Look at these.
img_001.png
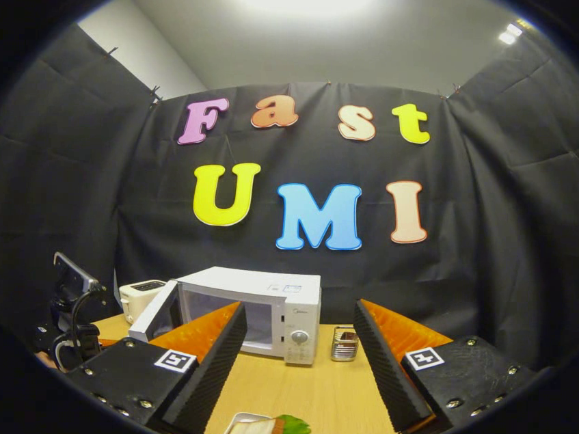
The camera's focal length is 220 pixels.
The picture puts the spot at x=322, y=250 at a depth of 84.4cm.
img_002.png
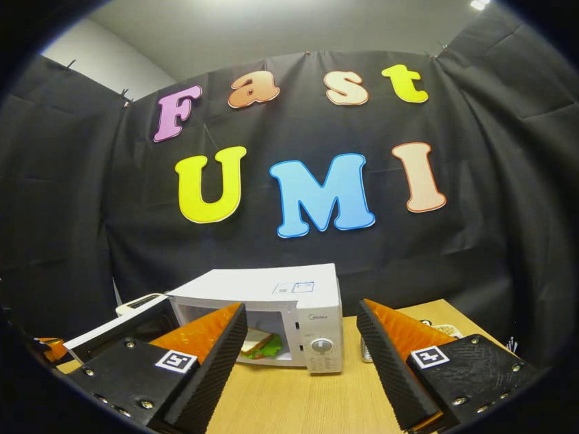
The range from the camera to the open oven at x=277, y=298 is 39.8cm.
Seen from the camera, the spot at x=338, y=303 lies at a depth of 35.6cm.
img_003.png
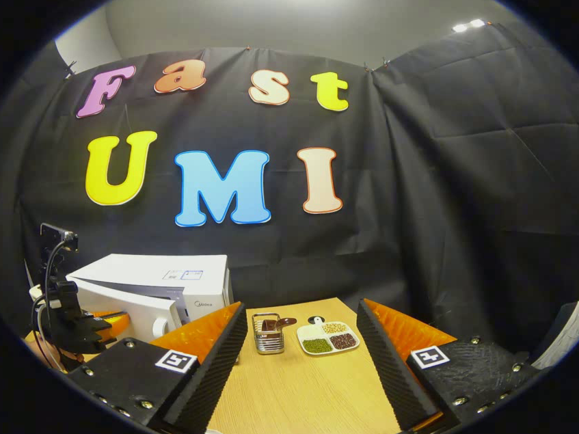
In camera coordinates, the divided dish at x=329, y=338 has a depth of 48.8cm.
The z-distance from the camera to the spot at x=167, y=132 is 66.9cm.
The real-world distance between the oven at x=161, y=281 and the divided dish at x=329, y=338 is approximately 43.7cm.
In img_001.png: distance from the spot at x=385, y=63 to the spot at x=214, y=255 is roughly 243.2cm
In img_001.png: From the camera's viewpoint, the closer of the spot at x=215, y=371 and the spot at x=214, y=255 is the spot at x=215, y=371.
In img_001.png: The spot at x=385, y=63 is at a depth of 155.3cm.
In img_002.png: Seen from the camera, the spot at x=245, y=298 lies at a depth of 41.0cm.
